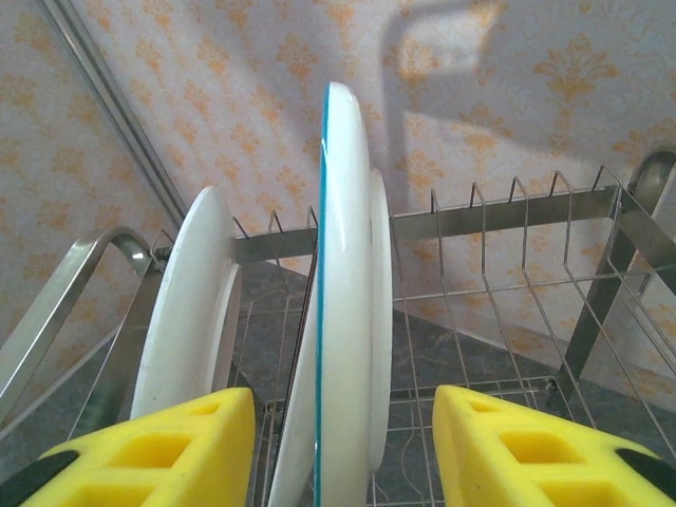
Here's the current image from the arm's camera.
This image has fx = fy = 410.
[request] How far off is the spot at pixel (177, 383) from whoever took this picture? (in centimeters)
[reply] Roughly 14.6 centimeters
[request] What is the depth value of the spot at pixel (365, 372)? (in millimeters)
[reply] Roughly 101 millimeters
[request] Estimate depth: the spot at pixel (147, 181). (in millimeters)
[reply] Roughly 824 millimeters
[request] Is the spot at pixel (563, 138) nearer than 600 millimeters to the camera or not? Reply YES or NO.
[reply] YES
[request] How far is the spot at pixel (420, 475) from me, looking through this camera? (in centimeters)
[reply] Roughly 47.7 centimeters
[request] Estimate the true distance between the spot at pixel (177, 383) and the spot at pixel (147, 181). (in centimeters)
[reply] Roughly 77.8 centimeters
